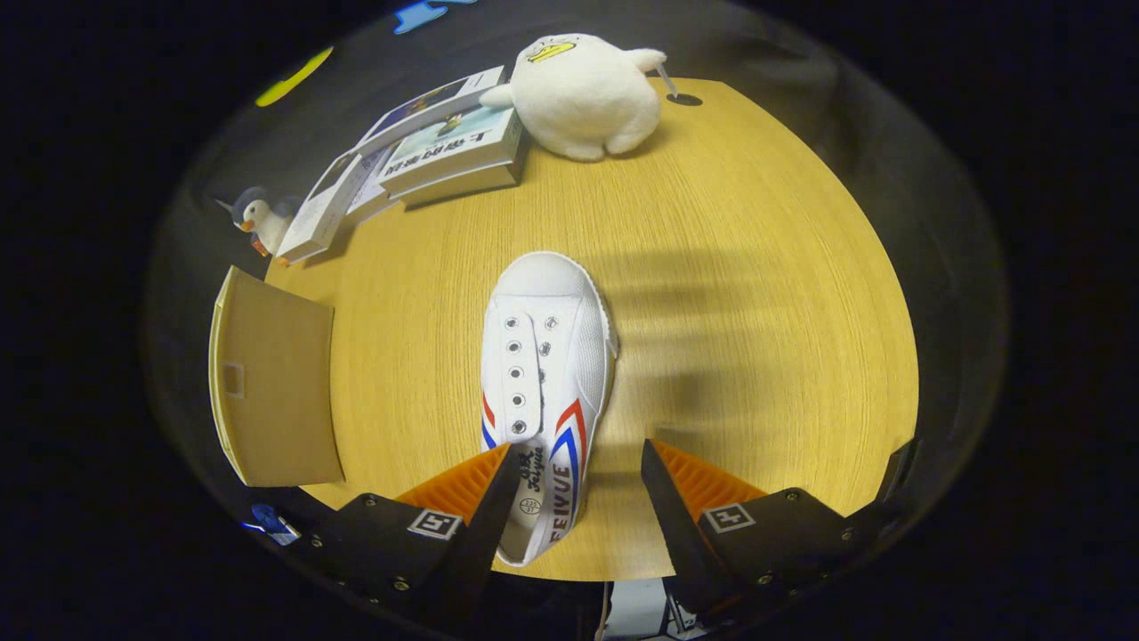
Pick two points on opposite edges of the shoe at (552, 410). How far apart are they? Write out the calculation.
Actual size ≈ 7.4 cm
Edge pixels: (482, 405), (601, 414)
Size in the image = √((601 - 482)² + (414 - 405)²) = 119 px
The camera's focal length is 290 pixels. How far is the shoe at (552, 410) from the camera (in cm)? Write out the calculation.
Depth = focal length · actual size / size in the image = 290 · 7.4 / 119 = 18.0 cm
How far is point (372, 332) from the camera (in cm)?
27.1
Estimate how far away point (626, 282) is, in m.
0.229
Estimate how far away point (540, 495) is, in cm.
14.6
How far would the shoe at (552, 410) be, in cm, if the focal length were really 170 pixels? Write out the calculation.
Depth = focal length · actual size / size in the image = 170 · 7.4 / 119 = 10.6 cm
